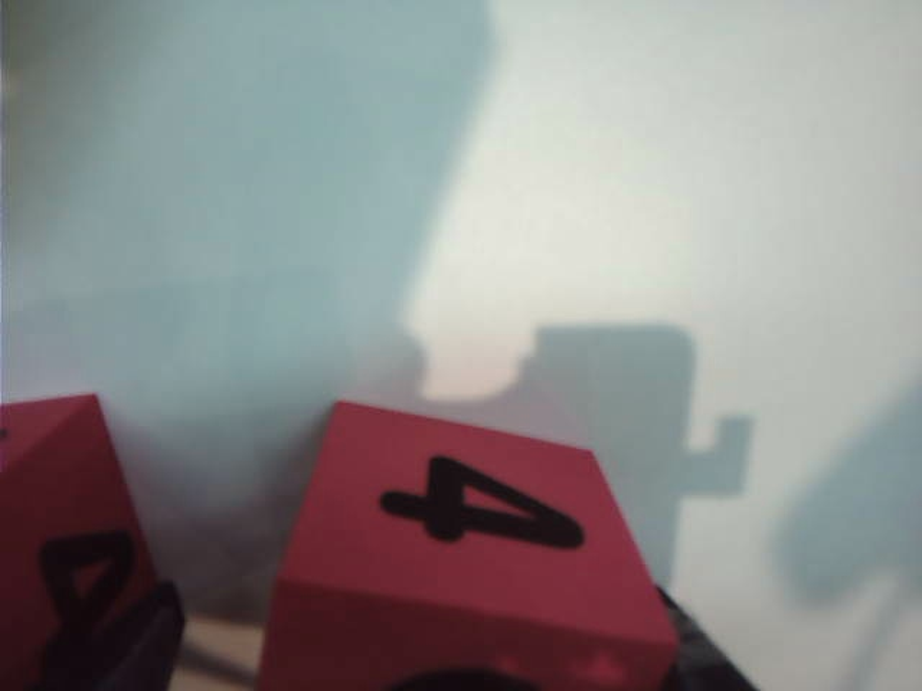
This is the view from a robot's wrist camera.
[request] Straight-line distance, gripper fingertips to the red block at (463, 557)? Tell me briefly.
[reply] About 0.013 m from the red block at (463, 557).
